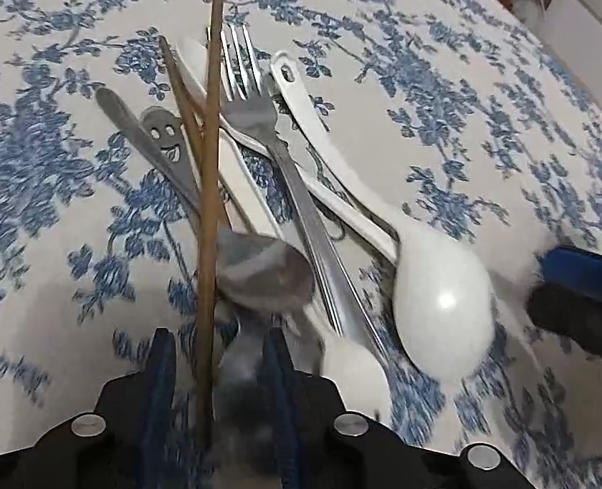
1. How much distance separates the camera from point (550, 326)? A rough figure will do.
5 inches.
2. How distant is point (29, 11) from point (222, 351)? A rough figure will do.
9 inches.
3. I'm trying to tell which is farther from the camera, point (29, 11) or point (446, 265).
Point (29, 11).
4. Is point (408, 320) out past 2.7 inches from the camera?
Yes.
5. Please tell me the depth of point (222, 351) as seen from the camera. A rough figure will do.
6 inches.
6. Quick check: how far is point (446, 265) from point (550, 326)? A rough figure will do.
2 inches.
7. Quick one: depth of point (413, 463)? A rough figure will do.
3 inches.
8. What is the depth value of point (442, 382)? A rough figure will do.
7 inches.
